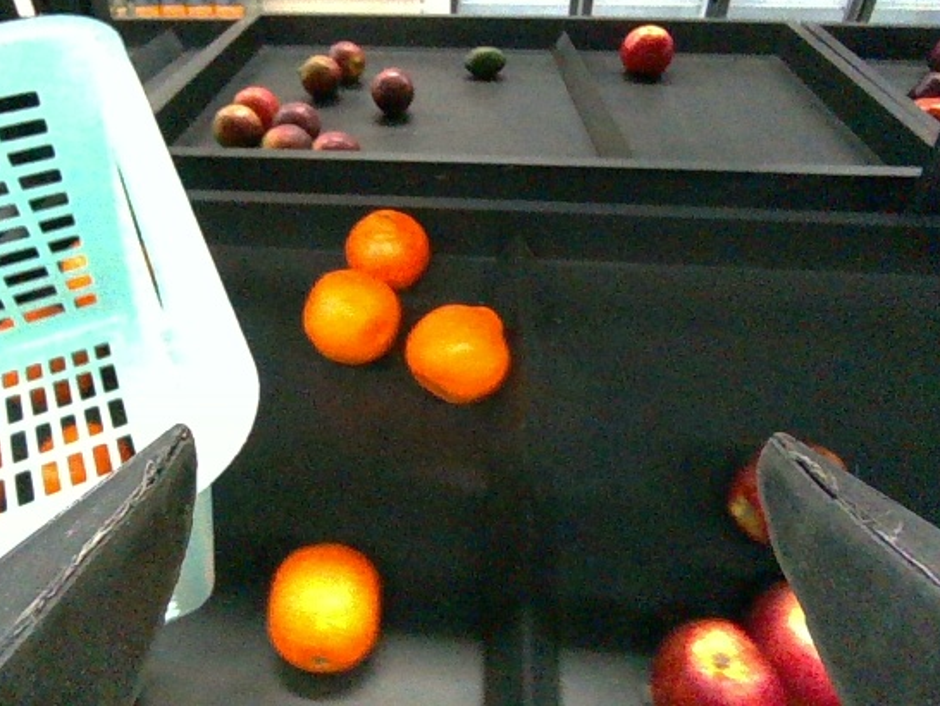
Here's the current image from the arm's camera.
Is the orange at (326, 586) beyond where the jaws end up after a 300 millimeters advance along their pointing direction? Format: JSON
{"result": false}
How much should the hand move up or down, in its own frame, to line up with the orange at (326, 586), in millimetres? Format: JSON Use signs: + is down.
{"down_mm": 318}
fingertips to the red apple at (708, 663), forward component along the tool axis only, in millimetres? Format: JSON
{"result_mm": 166}
to point at the red apple at (708, 663) how must the gripper move in left right and up down
Answer in millimetres. Format: JSON Positive means right and down.
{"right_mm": 163, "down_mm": 319}
